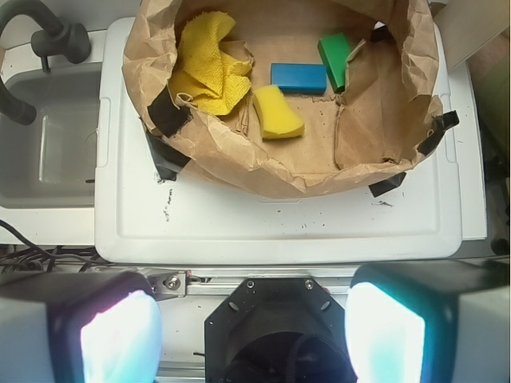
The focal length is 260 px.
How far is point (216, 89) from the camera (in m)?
0.277
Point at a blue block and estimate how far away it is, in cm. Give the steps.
Location: (306, 79)
Edge pixels: (271, 78), (325, 79)
Apparent size = √((325 - 271)² + (79 - 78)²) = 54 px
Real size ≈ 5.9 cm
Depth = focal length · real size / apparent size = 260 · 5.9 / 54 = 28.4 cm
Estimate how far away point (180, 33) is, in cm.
25.4
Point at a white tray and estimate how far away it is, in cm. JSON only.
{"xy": [187, 221], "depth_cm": 28.4}
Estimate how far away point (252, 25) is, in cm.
29.2
